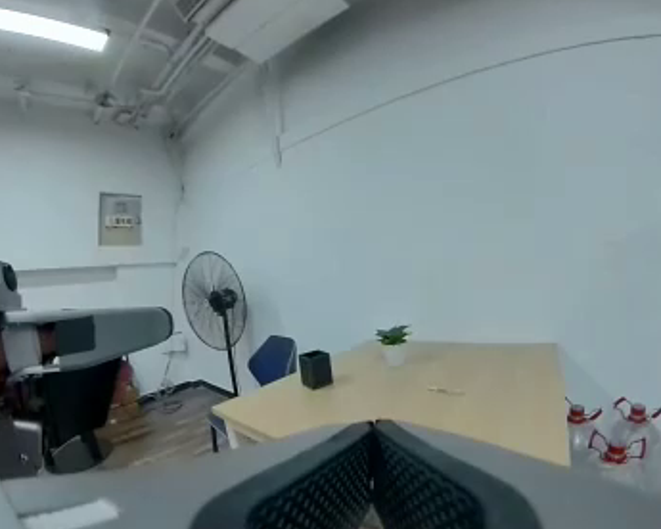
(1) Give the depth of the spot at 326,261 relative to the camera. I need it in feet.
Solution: 6.2 ft
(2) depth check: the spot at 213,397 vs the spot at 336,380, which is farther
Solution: the spot at 213,397
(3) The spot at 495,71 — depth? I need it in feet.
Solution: 3.8 ft
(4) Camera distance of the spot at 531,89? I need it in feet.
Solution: 3.5 ft
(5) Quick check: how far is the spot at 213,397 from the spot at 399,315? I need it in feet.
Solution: 7.6 ft
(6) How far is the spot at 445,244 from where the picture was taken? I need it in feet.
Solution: 4.5 ft
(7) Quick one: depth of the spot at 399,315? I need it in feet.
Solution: 5.1 ft
